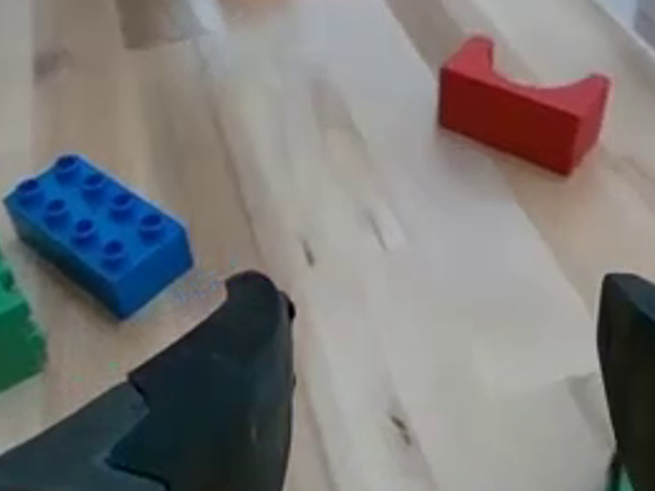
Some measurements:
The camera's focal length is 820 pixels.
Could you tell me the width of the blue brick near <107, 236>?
About 0.034 m.
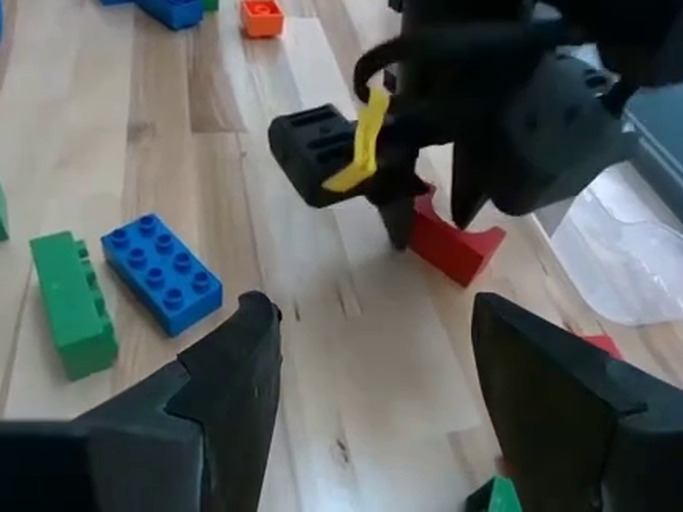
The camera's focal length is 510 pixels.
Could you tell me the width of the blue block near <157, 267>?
About 0.035 m.
